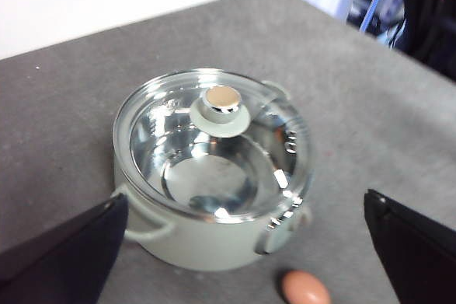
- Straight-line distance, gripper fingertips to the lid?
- 10.5 inches
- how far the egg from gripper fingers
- 13.1 inches
